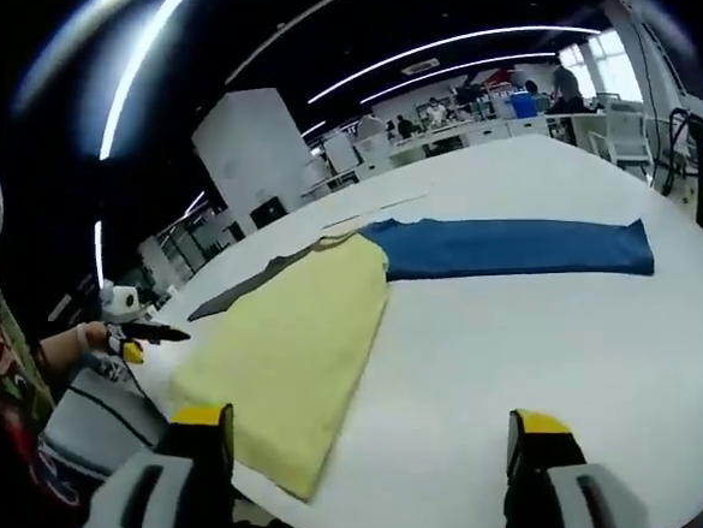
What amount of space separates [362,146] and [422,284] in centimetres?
241.3

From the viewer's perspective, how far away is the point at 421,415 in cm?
13.0

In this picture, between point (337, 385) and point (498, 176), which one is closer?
point (337, 385)

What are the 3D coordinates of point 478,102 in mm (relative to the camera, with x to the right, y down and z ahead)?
(2608, -3567, 4135)

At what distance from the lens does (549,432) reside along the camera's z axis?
0.179 feet

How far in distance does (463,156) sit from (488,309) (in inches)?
30.70

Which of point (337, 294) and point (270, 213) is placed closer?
point (337, 294)

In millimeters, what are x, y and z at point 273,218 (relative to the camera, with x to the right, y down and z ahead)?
(-914, -547, 2848)

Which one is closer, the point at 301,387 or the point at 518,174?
the point at 301,387

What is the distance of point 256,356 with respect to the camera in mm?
273

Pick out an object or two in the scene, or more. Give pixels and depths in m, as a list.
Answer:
- blue sleeve (522, 247): 0.216 m

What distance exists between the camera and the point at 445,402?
130 mm

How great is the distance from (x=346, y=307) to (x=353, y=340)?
0.183 ft

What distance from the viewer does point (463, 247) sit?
269 mm

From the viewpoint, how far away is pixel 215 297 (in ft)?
2.15

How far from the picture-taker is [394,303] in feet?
0.80

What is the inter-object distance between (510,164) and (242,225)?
3.43 meters

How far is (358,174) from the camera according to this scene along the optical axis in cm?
244.8
